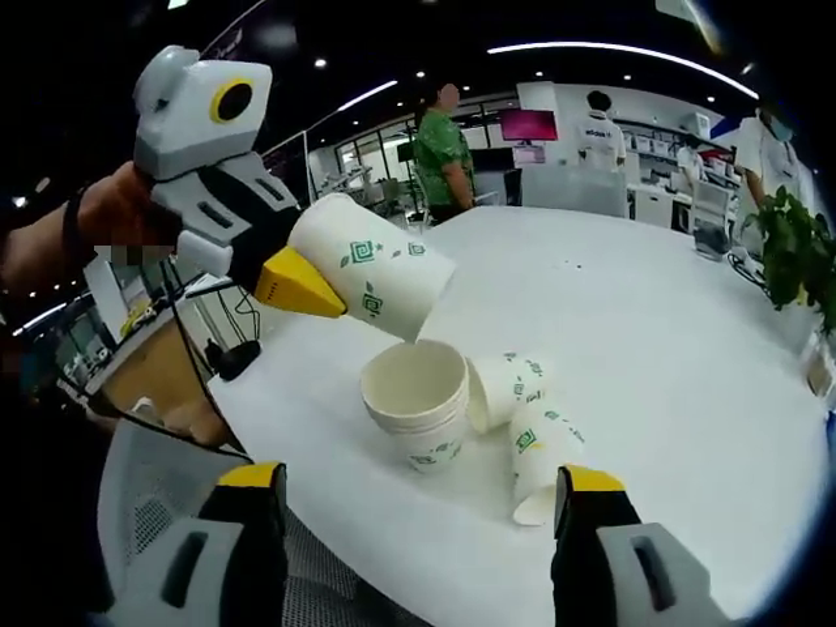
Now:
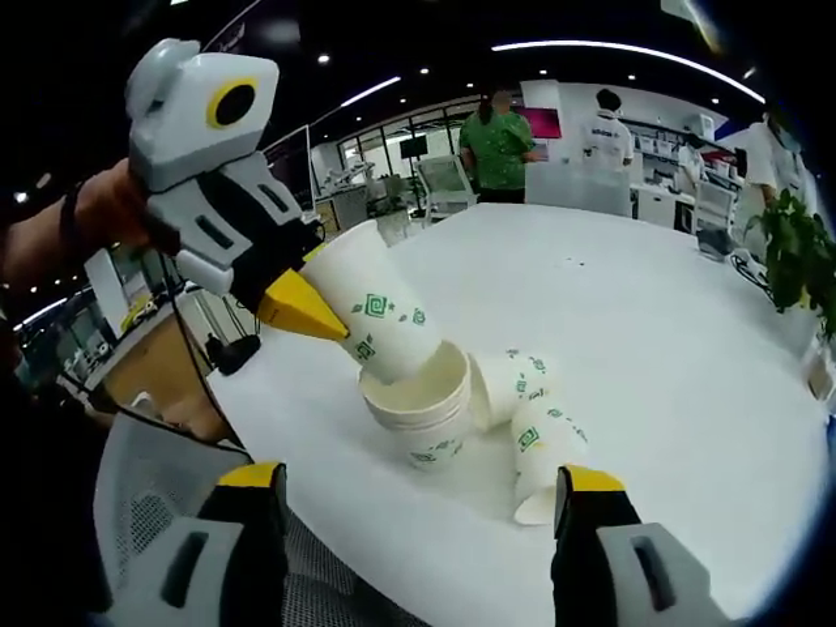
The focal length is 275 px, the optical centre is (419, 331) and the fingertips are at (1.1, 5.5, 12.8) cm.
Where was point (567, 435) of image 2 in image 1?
[564, 436]
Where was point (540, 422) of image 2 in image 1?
[537, 424]
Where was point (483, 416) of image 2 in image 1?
[482, 418]
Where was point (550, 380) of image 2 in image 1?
[547, 383]
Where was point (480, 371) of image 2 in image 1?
[478, 375]
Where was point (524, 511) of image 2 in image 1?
[522, 511]
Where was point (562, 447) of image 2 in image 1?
[560, 448]
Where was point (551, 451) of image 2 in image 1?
[549, 452]
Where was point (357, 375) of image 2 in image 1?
[356, 379]
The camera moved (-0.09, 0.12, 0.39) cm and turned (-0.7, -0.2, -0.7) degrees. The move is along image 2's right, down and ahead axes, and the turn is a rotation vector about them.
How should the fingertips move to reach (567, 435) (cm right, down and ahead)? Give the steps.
Same point in image 1: (564, 436)
Lens distortion: too large to triangulate
Estimated depth ≈ 15.8 cm
Right of the camera ≈ 10.1 cm
Down from the camera ≈ 7.1 cm
Offset = (right, down, depth) - fingertips = (10.1, 7.1, 15.8) - (1.1, 5.5, 12.8) = (9.0, 1.6, 3.0) cm
If I closed now, would that point be between the fingertips? no
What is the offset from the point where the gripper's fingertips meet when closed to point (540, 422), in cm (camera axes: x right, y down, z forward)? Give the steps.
Same point in image 1: (537, 424)
Lens distortion: too large to triangulate
Estimated depth ≈ 17.6 cm
Right of the camera ≈ 8.6 cm
Down from the camera ≈ 6.5 cm
Offset = (right, down, depth) - fingertips = (8.6, 6.5, 17.6) - (1.1, 5.5, 12.8) = (7.5, 1.0, 4.8) cm
If I closed now, would that point be between the fingertips? no
